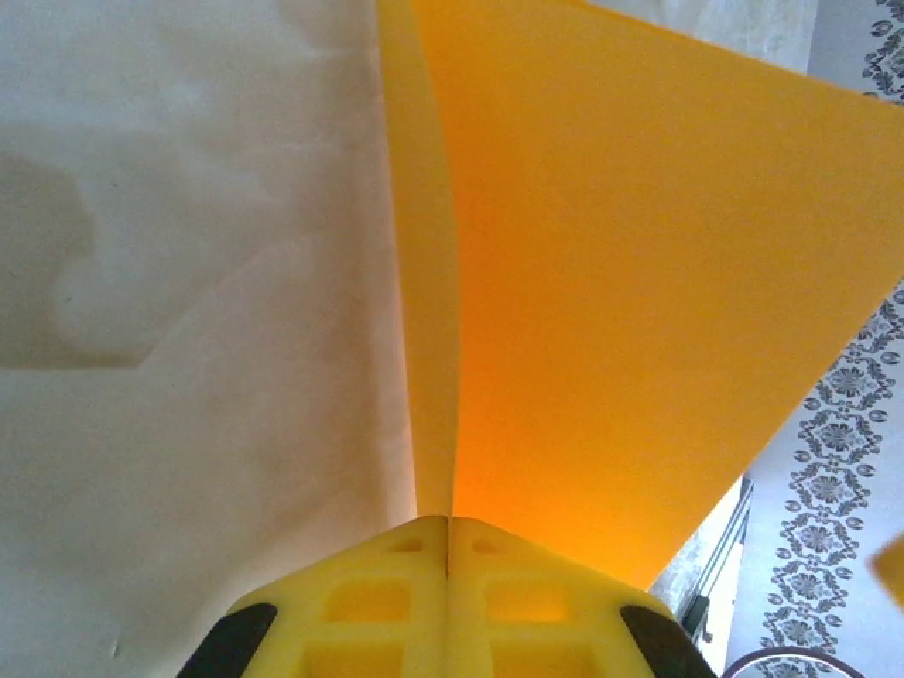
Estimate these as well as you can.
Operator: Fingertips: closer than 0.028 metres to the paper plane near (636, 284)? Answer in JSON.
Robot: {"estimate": false}
